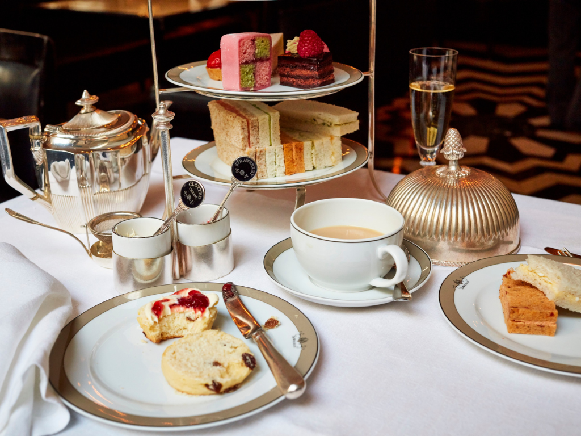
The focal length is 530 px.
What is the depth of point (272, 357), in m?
0.543
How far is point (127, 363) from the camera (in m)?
0.529
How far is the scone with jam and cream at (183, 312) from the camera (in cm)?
58.5
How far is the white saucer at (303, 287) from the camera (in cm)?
67.8
